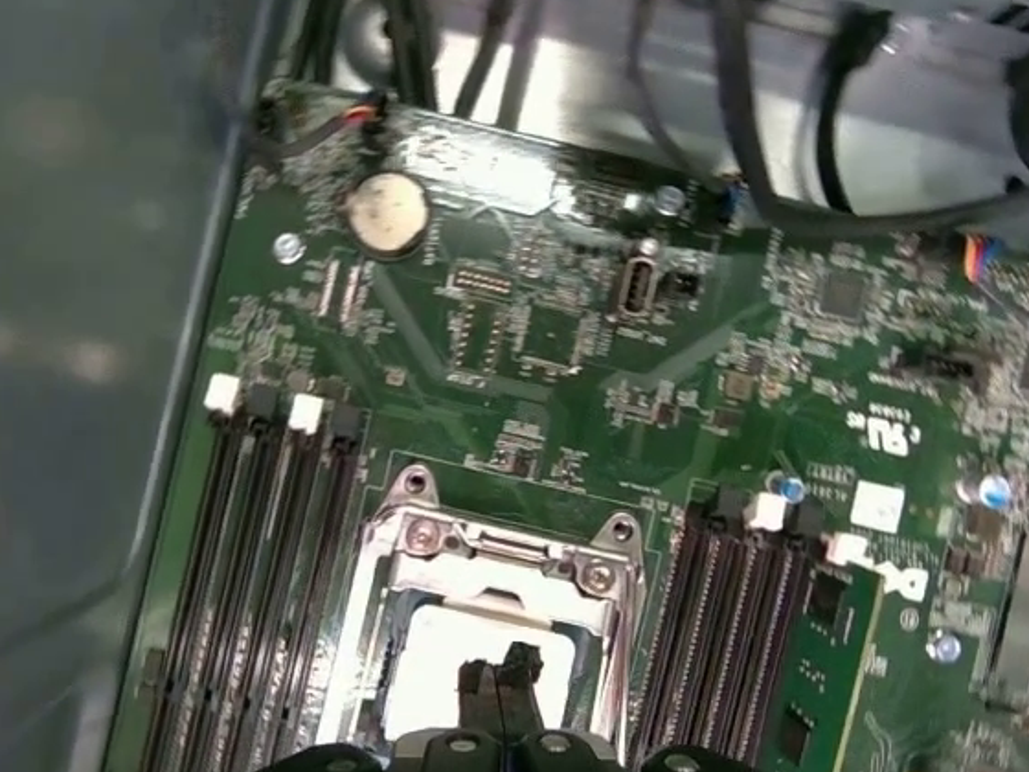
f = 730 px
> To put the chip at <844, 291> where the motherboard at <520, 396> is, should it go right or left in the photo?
left
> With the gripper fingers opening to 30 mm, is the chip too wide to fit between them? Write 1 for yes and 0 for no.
0
